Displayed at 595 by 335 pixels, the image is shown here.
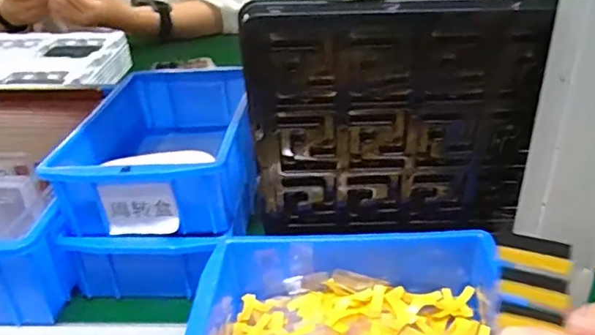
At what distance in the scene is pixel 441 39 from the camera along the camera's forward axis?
0.999ft

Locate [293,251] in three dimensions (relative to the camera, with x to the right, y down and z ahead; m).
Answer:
(-0.003, 0.061, 0.396)

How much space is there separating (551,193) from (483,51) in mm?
89

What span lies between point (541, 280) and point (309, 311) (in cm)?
19.2

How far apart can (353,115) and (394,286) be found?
0.14 metres

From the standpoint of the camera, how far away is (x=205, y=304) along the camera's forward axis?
1.149 ft

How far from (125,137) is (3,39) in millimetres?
522

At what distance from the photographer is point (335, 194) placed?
0.39 metres

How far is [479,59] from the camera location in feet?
1.03

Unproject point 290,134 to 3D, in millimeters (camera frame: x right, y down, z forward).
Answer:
(-4, -21, 355)

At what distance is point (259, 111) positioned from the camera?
0.34 meters

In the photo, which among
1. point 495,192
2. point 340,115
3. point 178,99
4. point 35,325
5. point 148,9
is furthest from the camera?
point 148,9

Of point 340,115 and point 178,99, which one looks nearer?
point 340,115

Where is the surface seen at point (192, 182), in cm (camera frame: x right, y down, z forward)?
(-7.3, 1.0, 38.6)

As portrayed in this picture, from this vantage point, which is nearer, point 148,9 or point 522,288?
point 522,288

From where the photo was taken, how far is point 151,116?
565 millimetres

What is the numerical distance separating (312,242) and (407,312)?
82mm

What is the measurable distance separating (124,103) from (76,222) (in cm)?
14.3

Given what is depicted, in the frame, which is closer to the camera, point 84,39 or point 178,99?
point 178,99

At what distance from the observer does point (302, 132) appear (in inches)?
13.93

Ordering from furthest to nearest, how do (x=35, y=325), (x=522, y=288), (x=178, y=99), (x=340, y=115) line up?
1. (x=178, y=99)
2. (x=35, y=325)
3. (x=340, y=115)
4. (x=522, y=288)

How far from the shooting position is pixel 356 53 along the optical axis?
315 millimetres

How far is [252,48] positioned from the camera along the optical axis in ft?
1.01
